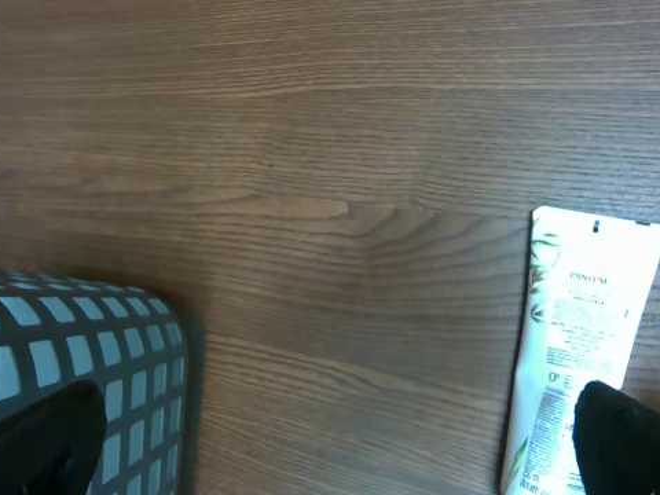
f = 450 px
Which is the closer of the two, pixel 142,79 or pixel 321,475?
Pixel 321,475
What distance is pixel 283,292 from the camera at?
14.2 inches
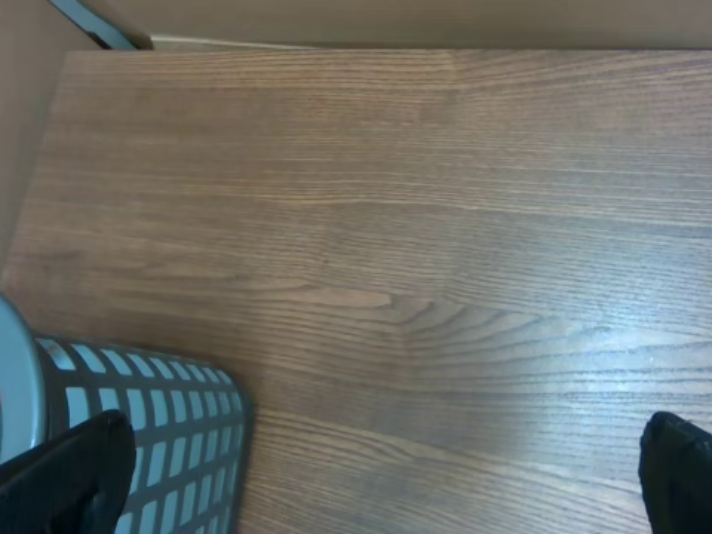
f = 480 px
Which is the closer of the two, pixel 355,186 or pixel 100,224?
Pixel 355,186
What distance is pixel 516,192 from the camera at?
17.0 inches
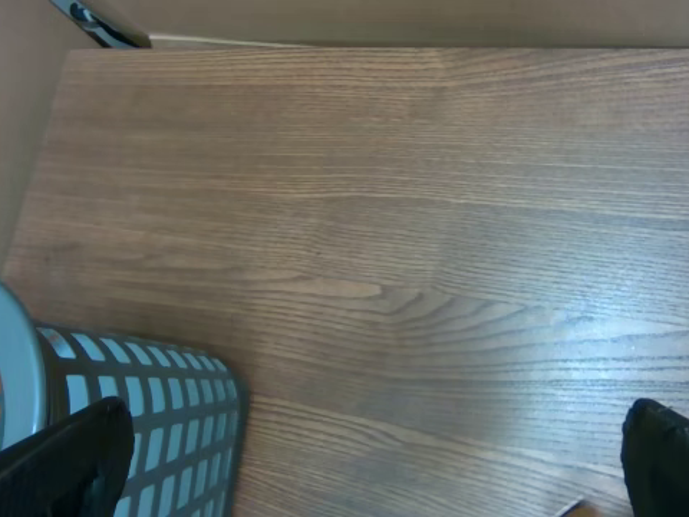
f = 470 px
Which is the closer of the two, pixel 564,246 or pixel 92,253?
Pixel 564,246
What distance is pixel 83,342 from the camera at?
10.6 inches
